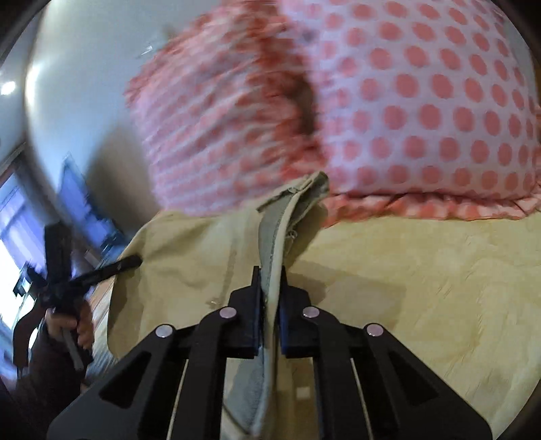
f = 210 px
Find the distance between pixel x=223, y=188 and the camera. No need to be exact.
36 centimetres.
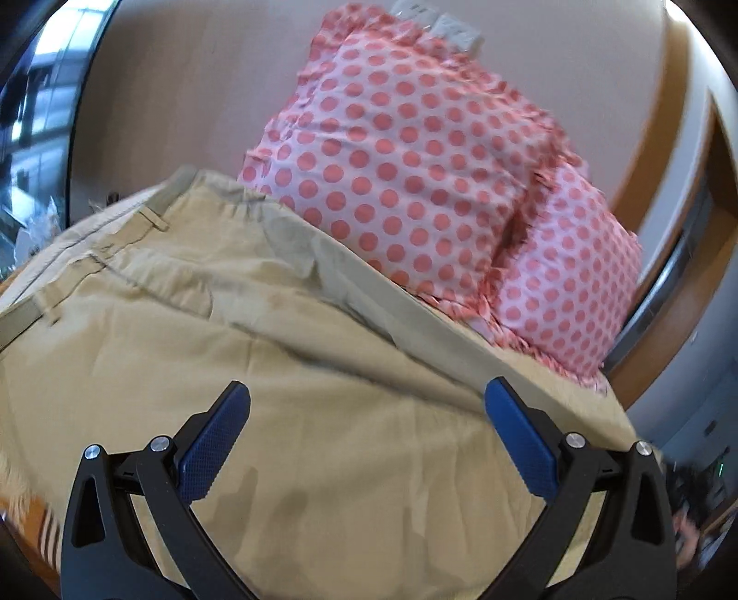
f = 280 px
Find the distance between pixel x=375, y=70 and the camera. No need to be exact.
32 centimetres.
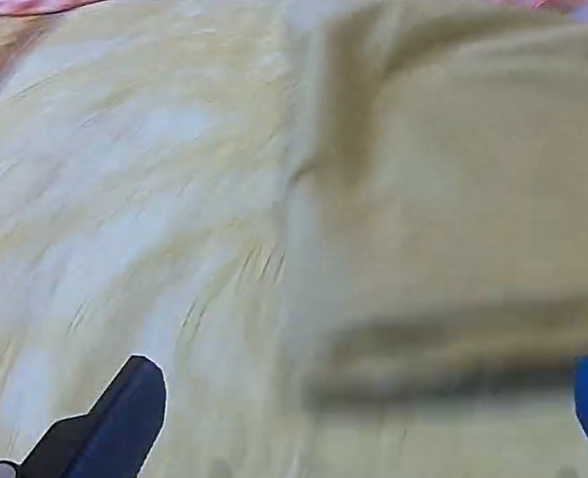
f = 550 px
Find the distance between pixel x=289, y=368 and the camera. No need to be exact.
15 centimetres.
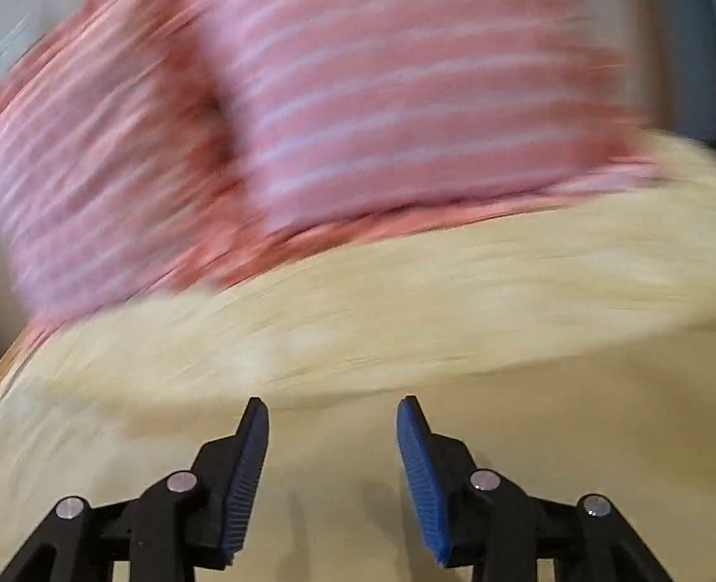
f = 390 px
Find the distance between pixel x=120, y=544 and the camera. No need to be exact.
5 centimetres.
